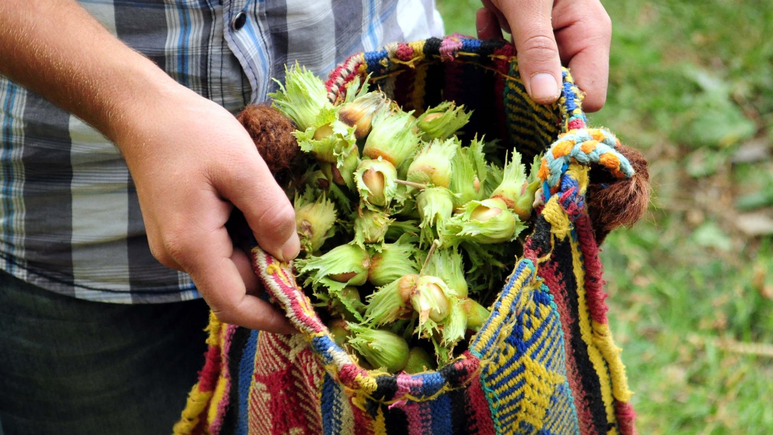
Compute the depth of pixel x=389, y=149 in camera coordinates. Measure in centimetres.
90.3
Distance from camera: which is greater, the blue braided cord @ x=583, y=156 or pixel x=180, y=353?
pixel x=180, y=353
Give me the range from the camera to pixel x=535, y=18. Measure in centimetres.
93.5
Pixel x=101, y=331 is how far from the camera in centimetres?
106.3
